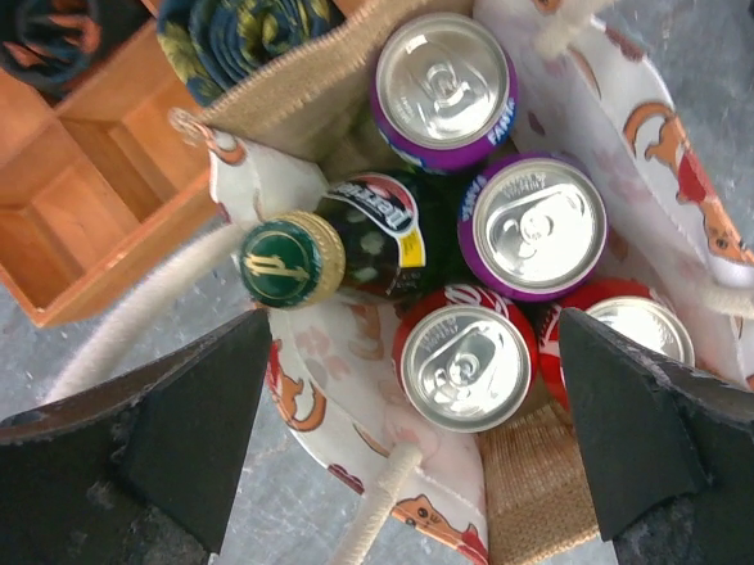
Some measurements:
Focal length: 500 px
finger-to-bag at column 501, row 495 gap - 0.10 m
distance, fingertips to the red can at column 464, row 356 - 0.06 m
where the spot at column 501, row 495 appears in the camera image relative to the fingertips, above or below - below
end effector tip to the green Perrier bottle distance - 0.05 m
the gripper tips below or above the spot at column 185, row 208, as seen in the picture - below
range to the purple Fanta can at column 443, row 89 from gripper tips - 0.11 m
